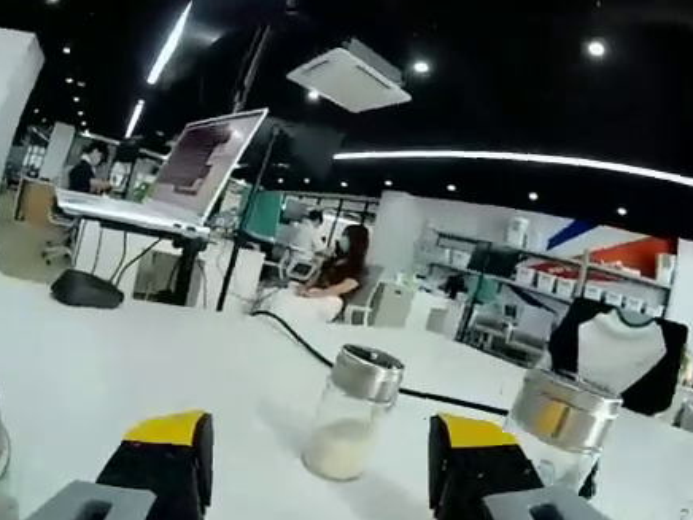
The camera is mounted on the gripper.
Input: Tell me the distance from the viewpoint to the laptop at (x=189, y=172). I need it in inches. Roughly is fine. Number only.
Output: 24
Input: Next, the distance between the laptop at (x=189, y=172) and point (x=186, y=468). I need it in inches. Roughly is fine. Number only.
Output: 25
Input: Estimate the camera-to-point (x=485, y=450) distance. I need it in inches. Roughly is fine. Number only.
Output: 3
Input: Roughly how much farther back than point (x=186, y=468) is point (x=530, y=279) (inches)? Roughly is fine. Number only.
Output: 172
